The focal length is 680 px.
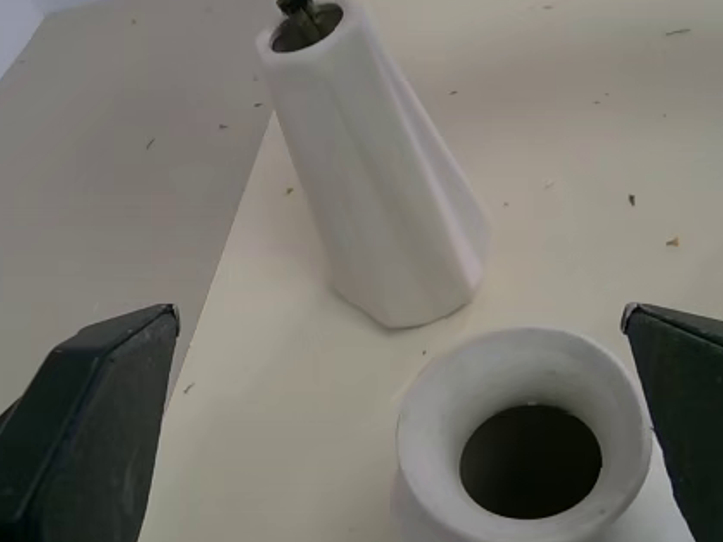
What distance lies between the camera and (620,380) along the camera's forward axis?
121mm

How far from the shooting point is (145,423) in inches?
3.42

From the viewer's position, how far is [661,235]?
299mm

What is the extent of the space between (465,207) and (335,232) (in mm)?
59

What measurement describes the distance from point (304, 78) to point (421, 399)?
5.73 inches

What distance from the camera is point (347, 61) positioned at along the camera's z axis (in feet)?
0.77

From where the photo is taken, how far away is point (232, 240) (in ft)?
1.29

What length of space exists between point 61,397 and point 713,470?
7.5 cm

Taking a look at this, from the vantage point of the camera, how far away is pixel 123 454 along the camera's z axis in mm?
77

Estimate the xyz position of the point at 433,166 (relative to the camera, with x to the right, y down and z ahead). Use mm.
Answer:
(29, -42, 275)

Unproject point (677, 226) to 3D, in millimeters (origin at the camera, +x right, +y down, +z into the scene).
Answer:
(137, -19, 299)

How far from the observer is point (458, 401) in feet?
0.44

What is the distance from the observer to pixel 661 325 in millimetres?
97

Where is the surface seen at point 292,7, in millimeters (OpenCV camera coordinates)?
(-23, -89, 230)

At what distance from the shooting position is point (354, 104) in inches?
9.73

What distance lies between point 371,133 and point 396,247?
5.4cm
